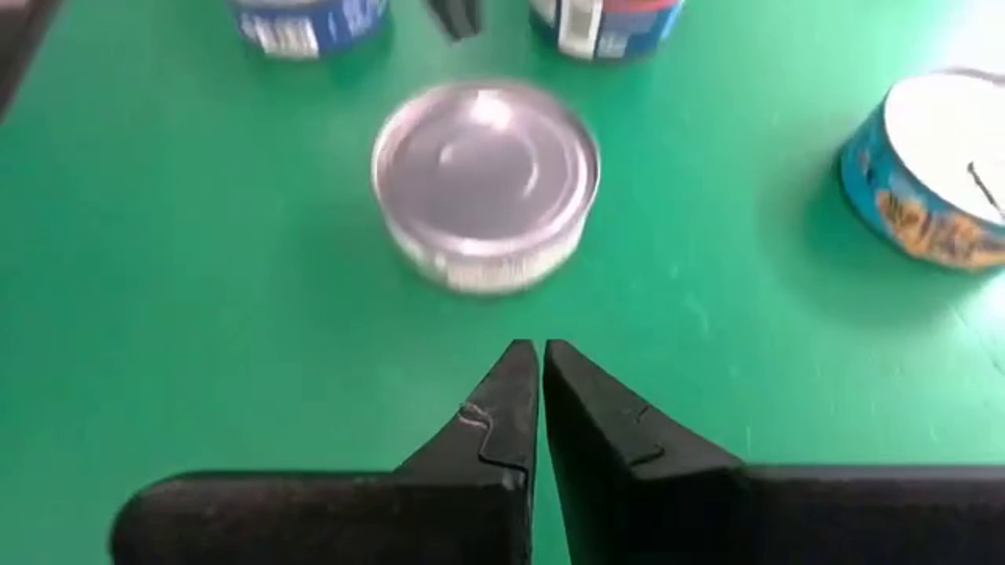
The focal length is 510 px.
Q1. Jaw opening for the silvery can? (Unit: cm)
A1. About 8.1 centimeters across.

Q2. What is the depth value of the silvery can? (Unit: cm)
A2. Roughly 18.3 centimeters.

